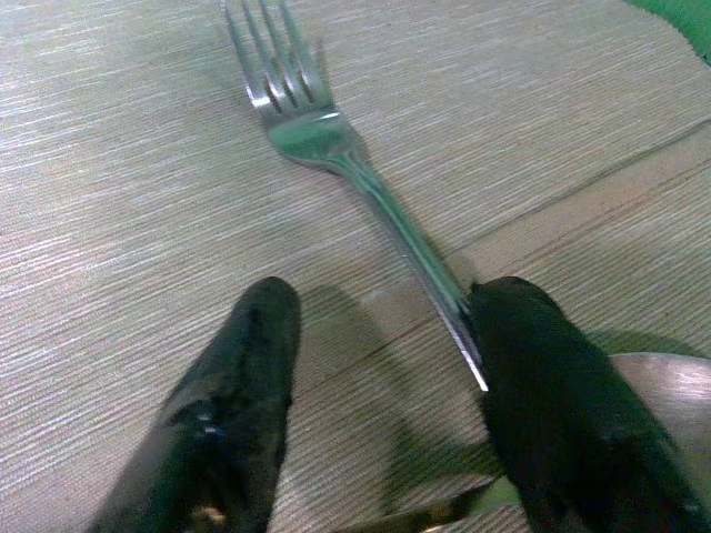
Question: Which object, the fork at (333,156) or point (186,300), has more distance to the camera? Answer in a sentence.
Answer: In this photo, of the fork at (333,156) and point (186,300), the more distant one is the fork at (333,156).

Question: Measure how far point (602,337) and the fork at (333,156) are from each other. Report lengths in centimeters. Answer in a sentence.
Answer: The distance from point (602,337) to the fork at (333,156) is 9.3 cm.

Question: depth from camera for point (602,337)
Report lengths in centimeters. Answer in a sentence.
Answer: Point (602,337) lies at roughly 12.1 cm from the camera.

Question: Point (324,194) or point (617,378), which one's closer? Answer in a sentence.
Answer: Of point (617,378) and point (324,194), the lower depth value goes to point (617,378).

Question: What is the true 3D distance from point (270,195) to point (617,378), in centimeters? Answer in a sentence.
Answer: Point (617,378) lies at a distance from point (270,195) of about 10.1 cm.

